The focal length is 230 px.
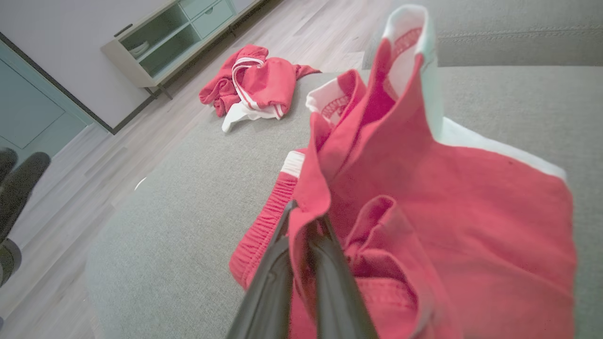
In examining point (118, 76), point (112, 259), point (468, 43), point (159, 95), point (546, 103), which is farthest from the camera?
point (159, 95)

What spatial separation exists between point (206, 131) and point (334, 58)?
104.2 centimetres

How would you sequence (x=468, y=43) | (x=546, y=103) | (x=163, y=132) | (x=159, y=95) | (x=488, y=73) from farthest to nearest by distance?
(x=159, y=95) → (x=163, y=132) → (x=468, y=43) → (x=488, y=73) → (x=546, y=103)

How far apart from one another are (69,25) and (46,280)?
1.693 metres

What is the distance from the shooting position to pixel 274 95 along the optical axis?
0.321m

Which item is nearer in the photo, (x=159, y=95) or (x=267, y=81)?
(x=267, y=81)

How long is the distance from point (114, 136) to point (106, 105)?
0.807 ft

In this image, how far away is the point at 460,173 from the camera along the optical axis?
13.9 centimetres

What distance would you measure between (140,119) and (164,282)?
2101 mm

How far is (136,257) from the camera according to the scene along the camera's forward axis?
0.291 meters

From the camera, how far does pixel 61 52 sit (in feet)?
4.965

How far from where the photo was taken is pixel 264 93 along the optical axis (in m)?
0.343

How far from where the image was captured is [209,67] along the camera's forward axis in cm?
197.0

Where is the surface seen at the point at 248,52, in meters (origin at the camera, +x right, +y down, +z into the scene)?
(-0.094, -0.240, 0.408)

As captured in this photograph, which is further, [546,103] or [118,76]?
[118,76]

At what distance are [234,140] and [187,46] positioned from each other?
2170 millimetres

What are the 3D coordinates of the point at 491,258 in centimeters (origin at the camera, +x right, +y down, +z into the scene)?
(10.0, 3.7, 12.0)

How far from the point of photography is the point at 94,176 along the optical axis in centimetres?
153.3

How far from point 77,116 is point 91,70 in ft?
2.627

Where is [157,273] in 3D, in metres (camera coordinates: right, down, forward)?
(-0.162, 0.096, 0.257)

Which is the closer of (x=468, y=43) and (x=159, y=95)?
(x=468, y=43)

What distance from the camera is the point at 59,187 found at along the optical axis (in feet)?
5.424

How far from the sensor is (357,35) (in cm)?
128.4
